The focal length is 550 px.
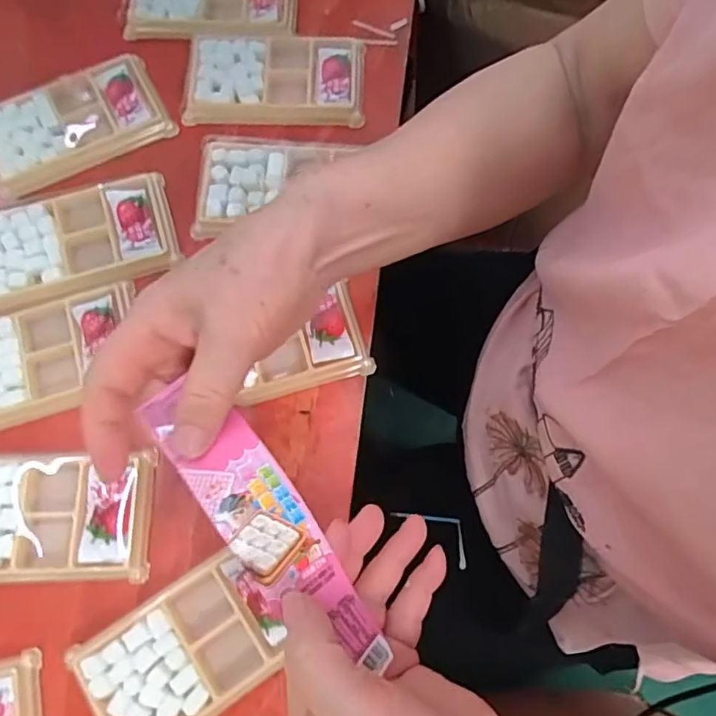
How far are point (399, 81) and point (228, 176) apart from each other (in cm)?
16.9

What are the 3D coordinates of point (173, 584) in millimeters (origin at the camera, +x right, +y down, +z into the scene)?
(-109, 136, 319)

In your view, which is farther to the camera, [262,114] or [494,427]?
[262,114]

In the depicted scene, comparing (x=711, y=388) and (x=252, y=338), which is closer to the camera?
(x=711, y=388)

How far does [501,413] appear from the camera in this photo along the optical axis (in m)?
0.369

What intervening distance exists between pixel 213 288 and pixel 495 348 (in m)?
0.231

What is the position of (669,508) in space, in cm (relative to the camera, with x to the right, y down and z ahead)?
(13.8, 6.7, 23.0)

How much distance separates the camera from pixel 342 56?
45.6 centimetres

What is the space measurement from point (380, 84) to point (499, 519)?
35.5cm

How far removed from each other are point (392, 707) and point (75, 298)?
329 millimetres

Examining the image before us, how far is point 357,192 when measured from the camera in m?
0.281

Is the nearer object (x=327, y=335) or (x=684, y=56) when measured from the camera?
(x=684, y=56)

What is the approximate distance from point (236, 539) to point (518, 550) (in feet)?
0.731

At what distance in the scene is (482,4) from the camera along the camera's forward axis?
55.8cm

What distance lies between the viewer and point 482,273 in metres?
0.575

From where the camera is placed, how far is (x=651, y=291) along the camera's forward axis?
0.218 m

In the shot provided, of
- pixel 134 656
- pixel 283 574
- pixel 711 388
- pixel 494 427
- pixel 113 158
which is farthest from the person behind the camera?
pixel 113 158

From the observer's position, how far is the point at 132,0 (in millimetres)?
464

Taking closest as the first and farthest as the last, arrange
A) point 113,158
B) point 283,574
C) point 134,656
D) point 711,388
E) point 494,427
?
point 711,388 < point 283,574 < point 134,656 < point 494,427 < point 113,158

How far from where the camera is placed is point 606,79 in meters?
0.307

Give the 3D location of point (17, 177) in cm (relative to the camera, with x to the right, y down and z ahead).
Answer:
(-24.6, -12.8, 41.9)

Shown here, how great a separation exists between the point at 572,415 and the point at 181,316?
207 millimetres

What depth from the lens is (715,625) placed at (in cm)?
24.2
